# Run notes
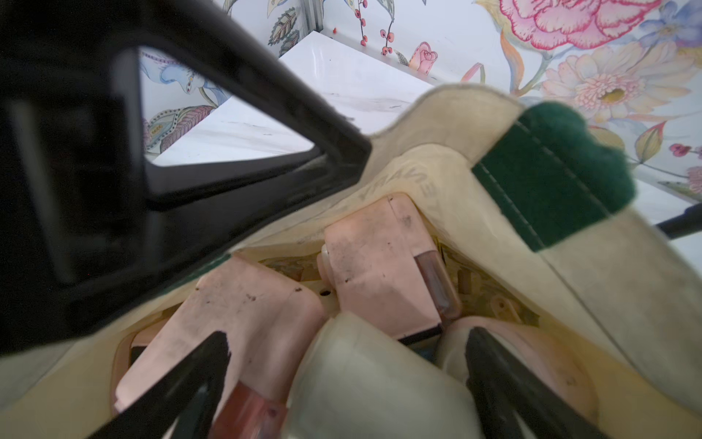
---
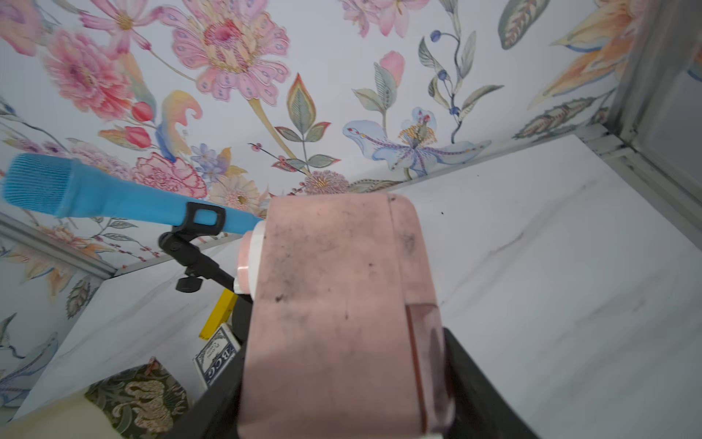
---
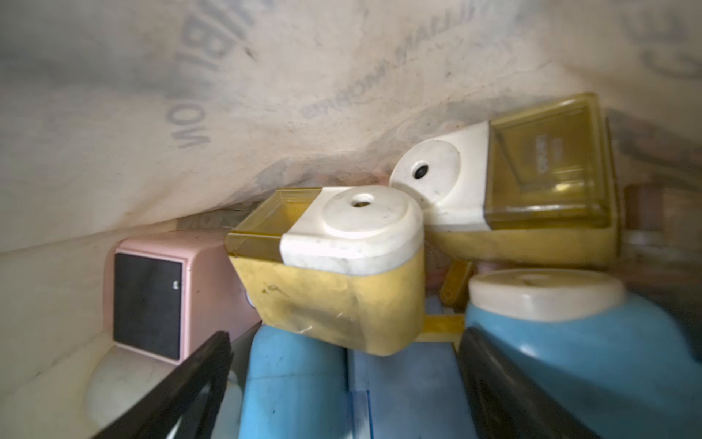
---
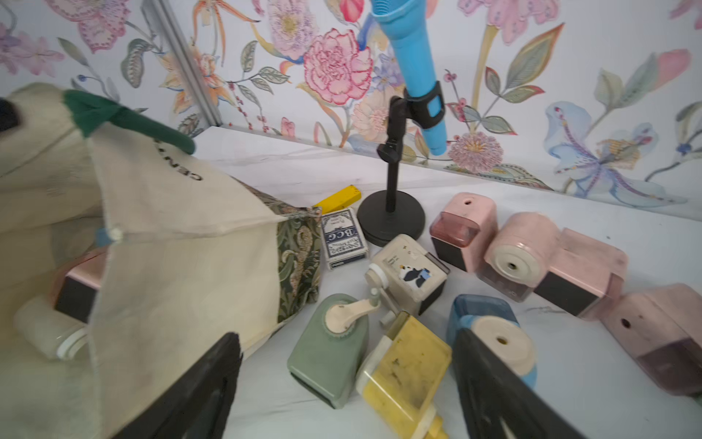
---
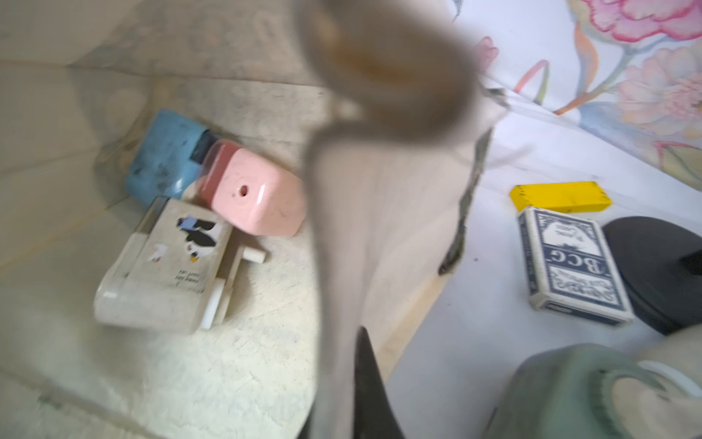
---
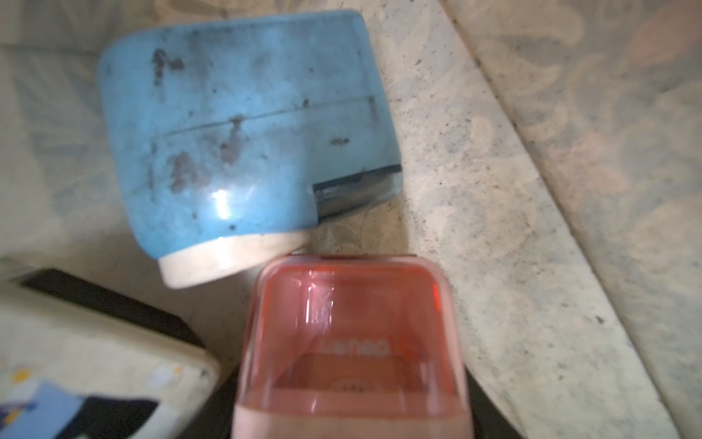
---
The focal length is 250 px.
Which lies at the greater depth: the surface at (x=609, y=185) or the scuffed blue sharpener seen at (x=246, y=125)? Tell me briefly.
Probably the surface at (x=609, y=185).
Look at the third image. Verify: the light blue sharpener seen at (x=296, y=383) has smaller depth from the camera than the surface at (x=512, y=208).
No
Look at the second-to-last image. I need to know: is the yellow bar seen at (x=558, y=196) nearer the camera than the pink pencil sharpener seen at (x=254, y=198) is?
No
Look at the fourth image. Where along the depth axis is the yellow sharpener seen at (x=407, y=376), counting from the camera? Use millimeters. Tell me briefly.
219 mm.
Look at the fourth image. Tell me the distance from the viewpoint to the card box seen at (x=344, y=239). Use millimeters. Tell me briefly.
371 mm or so.
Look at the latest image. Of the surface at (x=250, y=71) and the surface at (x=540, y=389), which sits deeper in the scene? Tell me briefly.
Looks like the surface at (x=540, y=389).
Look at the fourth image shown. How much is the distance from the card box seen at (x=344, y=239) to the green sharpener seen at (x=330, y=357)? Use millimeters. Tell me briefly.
Best guess: 171 mm.
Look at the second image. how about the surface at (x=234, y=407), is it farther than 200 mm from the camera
No
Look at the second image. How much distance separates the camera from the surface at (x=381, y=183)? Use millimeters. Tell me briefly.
The depth is 464 mm.
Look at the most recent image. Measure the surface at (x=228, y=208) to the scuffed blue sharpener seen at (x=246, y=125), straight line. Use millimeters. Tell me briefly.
I get 21 mm.
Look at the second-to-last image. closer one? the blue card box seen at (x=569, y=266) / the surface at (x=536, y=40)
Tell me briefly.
I'd say the blue card box seen at (x=569, y=266).
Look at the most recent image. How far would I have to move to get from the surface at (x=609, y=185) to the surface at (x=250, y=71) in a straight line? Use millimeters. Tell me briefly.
approx 141 mm
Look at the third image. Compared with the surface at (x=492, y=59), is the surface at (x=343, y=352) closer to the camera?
No
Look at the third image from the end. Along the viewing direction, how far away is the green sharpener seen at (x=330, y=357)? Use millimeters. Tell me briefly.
Its depth is about 222 mm.
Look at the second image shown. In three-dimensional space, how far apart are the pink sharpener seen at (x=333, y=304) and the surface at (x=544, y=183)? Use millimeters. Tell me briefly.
I get 383 mm.
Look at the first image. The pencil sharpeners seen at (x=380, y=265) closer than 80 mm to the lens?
No
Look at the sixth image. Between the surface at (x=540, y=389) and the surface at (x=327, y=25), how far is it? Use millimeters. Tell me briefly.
Around 161 mm.
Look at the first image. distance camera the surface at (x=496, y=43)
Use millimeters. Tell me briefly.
Close to 379 mm.
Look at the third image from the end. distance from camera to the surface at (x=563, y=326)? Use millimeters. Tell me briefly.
Estimated at 267 mm.
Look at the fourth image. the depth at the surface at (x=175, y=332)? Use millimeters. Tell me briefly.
Its depth is about 175 mm.
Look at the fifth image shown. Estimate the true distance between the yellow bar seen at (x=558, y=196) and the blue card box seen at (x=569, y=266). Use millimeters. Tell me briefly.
Estimated: 78 mm.
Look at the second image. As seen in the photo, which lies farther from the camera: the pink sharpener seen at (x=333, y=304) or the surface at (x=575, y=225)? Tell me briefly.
the surface at (x=575, y=225)
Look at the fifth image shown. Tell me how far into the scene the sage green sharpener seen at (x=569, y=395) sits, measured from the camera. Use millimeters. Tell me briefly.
122 mm.
